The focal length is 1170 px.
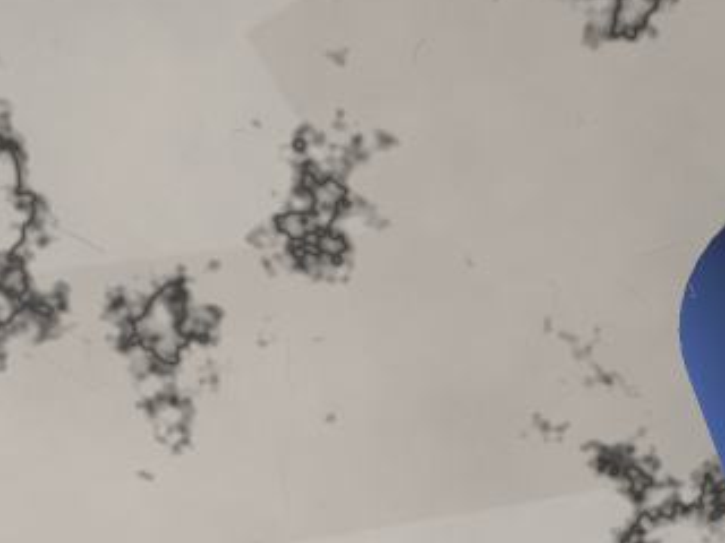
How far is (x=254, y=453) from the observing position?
0.32 metres

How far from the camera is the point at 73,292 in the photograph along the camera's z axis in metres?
0.31

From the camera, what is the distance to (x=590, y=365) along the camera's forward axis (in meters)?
0.30

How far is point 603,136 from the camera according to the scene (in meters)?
0.28

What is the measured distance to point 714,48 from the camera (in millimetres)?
270
